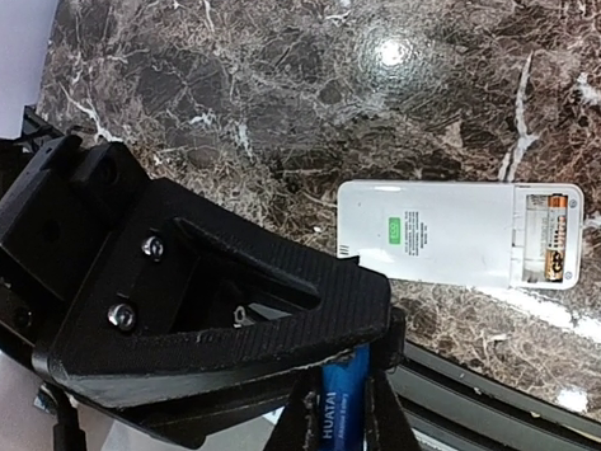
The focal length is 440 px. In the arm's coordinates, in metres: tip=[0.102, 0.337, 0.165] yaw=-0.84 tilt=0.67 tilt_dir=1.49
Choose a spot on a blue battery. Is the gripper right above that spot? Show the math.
Blue battery: at (344, 379)
Where the gripper would land: (471, 270)
Error right in the image ~ 0.005 m (as if seen from straight overhead; perspective puts the point's pixel left of the landing spot)
Error up in the image ~ 0.007 m (as if seen from straight overhead; perspective puts the point's pixel below the landing spot)
Image right, in the arm's axes = (cos(yaw), sin(yaw)) = (cos(-0.84), sin(-0.84)) = (0.667, -0.745)
Image up, in the arm's axes = (-sin(yaw), cos(yaw)) = (0.745, 0.667)
Move = error right * image right + error up * image up = 0.005 * (0.667, -0.745) + 0.007 * (0.745, 0.667) = (0.009, 0.001) m
Goal = tip + move = (0.102, 0.337) + (0.009, 0.001) = (0.111, 0.338) m
Length of the move = sqrt(0.009**2 + 0.001**2) = 0.009 m
Lined up (within 0.02 m)? 0.009 < 0.02, so yes
